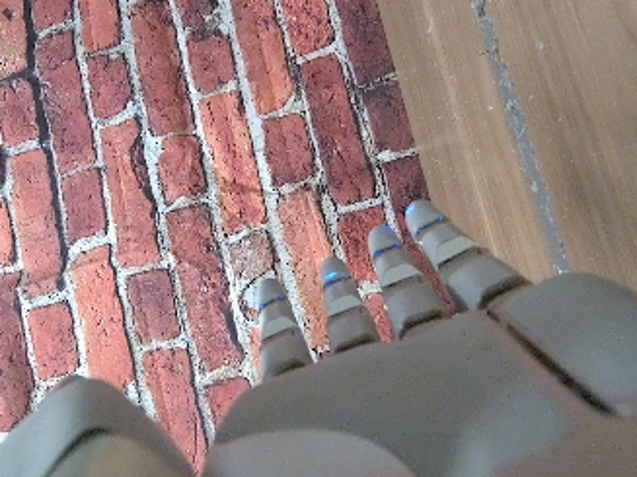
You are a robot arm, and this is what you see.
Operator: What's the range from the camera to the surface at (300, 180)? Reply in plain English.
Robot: Around 53 centimetres.
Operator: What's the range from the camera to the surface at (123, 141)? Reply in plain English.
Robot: Around 56 centimetres.
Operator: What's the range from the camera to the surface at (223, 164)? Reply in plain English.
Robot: Around 54 centimetres.
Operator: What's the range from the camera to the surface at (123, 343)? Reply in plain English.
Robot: Around 52 centimetres.
